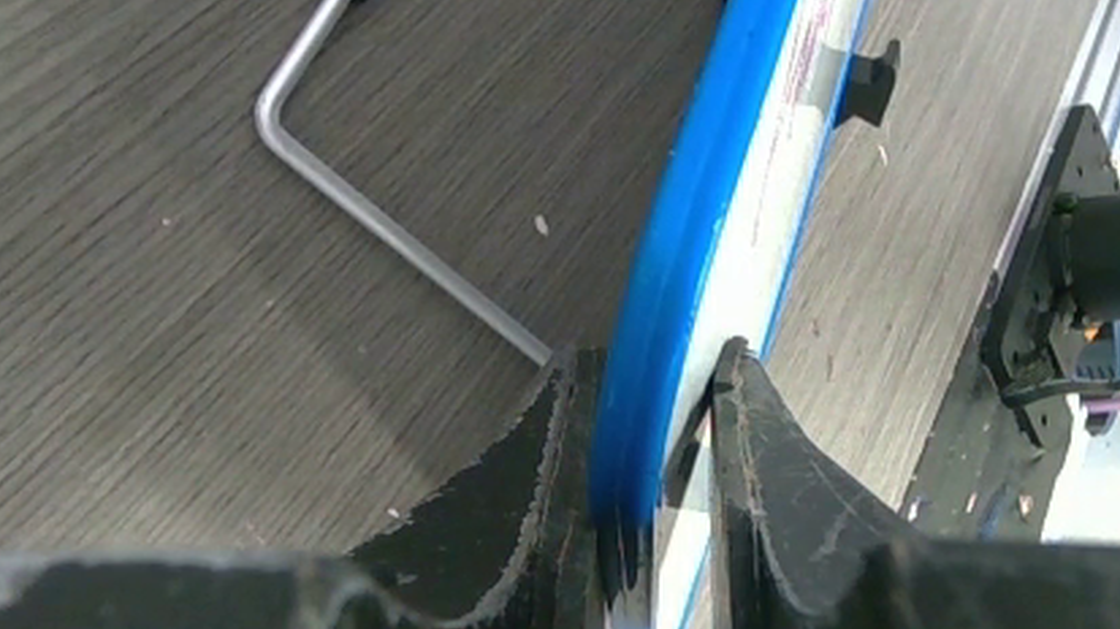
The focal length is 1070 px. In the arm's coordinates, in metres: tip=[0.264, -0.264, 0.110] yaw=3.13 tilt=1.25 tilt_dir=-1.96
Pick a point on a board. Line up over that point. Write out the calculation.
Board: at (701, 250)
Where the gripper would land: (291, 398)
Offset right in the picture ≈ -0.034 m (as if seen from straight overhead; perspective puts the point's pixel right of the landing spot)
Offset up in the picture ≈ 0.008 m
Picture right, in the arm's axes = (cos(yaw), sin(yaw)) = (cos(3.13), sin(3.13)) = (-1.000, 0.012)
Picture up, in the arm's axes = (-sin(yaw), cos(yaw)) = (-0.012, -1.000)
Move = offset right × picture right + offset up × picture up = -0.034 × (-1.000, 0.012) + 0.008 × (-0.012, -1.000) = (0.034, -0.008) m
Goal = tip + move = (0.264, -0.264) + (0.034, -0.008) = (0.298, -0.272) m
Length of the move = √(0.034² + (-0.008)²) = 0.035 m
Already lined up (within 0.02 m)? 0.035 ≥ 0.02, so no
